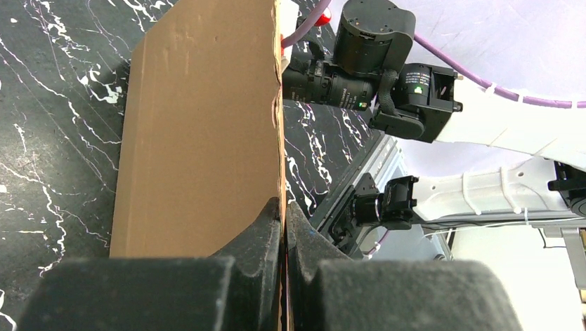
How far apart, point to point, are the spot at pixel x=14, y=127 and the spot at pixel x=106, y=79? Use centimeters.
around 10.1 centimeters
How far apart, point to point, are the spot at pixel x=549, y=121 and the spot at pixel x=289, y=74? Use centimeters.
around 27.1 centimeters
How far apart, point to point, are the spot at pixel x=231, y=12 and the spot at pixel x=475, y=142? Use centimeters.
around 29.6 centimeters
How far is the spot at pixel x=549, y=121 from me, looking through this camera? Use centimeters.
around 30.9 centimeters
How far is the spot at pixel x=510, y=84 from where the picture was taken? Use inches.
around 24.7 inches
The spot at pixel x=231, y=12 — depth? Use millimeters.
around 200 millimeters
